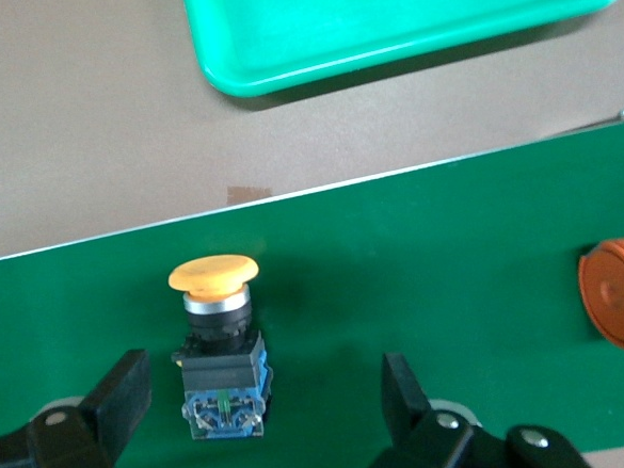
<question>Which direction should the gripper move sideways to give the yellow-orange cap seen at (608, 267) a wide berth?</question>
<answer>left</answer>
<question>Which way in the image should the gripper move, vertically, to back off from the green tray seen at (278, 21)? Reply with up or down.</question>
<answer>down</answer>
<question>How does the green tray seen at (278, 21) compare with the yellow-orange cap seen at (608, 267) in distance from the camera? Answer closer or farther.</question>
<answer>farther</answer>
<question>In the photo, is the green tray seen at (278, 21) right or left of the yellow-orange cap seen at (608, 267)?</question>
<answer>left</answer>
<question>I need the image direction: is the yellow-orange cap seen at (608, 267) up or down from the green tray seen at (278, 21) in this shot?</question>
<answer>down</answer>
